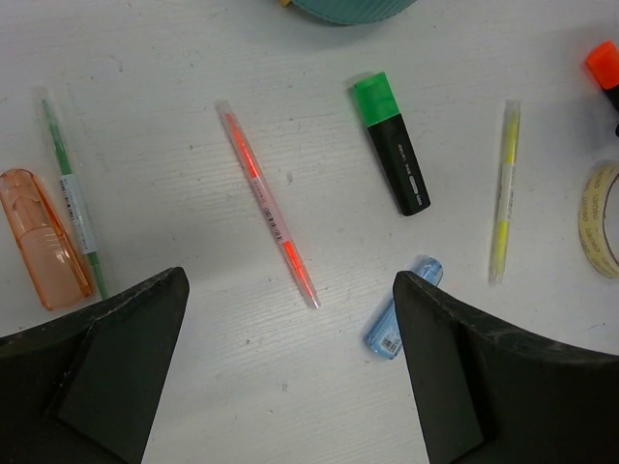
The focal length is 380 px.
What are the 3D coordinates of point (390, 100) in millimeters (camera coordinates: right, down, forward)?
(63, -97, 271)

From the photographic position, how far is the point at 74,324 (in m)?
0.09

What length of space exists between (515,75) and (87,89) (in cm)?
32.9

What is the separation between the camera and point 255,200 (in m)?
0.26

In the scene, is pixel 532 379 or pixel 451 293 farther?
pixel 451 293

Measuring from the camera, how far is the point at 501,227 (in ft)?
1.04

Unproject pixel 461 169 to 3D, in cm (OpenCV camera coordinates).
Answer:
(13.0, -5.4, 30.8)

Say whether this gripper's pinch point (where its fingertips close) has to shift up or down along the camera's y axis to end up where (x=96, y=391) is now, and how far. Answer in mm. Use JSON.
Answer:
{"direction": "down", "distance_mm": 19}

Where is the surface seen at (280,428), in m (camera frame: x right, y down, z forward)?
(-0.016, 0.141, 0.276)

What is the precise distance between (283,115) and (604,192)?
292 millimetres

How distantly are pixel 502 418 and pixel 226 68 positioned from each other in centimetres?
25.1

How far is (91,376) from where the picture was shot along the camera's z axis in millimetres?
84

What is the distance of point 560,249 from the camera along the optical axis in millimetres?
341

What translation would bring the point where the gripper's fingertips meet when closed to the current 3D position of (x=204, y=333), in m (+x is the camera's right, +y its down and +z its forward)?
(-0.061, 0.050, 0.109)

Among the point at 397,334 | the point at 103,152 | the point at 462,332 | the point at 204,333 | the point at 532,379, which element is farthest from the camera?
the point at 397,334

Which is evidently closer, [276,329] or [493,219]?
[276,329]

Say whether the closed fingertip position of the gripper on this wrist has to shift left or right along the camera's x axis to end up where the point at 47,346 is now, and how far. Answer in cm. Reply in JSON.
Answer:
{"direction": "left", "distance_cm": 4.4}

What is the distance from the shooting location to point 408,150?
27.8 centimetres

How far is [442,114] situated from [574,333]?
0.24 meters

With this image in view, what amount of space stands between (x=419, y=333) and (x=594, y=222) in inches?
12.32

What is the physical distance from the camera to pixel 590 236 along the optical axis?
1.108 feet

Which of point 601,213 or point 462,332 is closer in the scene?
point 462,332

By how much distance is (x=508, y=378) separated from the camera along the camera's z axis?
0.220 ft

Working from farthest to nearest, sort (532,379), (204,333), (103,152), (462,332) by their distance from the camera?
(204,333), (103,152), (462,332), (532,379)

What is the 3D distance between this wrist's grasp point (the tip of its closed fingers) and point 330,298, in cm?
13.8

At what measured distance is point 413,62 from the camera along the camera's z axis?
0.29 metres
